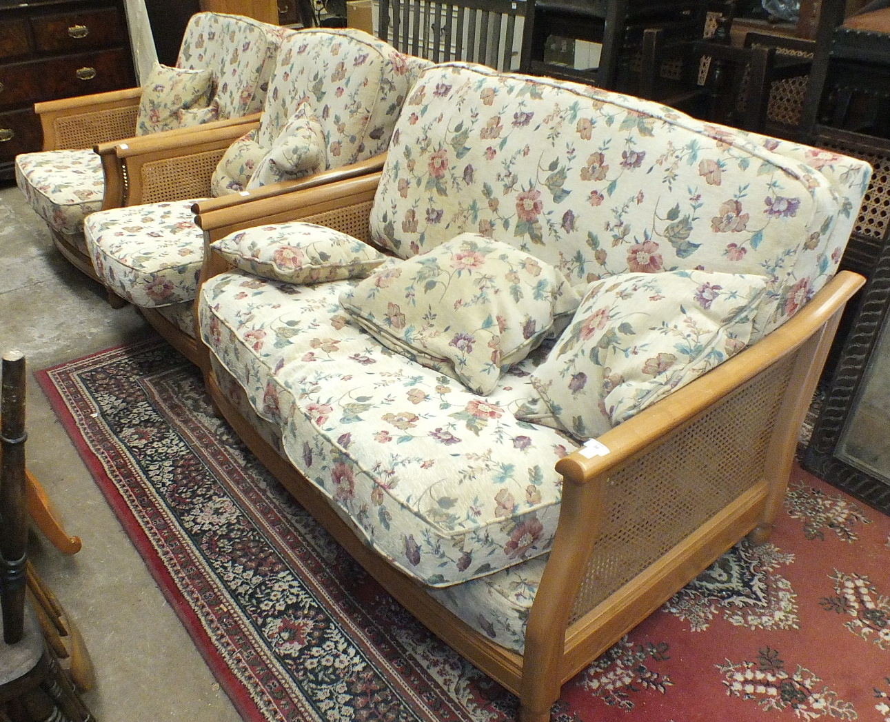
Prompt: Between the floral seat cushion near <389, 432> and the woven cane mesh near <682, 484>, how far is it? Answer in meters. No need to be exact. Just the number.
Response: 0.6

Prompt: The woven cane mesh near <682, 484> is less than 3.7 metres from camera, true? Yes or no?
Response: Yes.

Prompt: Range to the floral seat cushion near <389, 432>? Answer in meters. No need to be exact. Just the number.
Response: 2.2

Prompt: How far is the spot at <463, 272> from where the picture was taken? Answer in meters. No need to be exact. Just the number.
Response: 2.4

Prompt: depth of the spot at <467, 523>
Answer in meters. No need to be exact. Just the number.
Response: 2.0

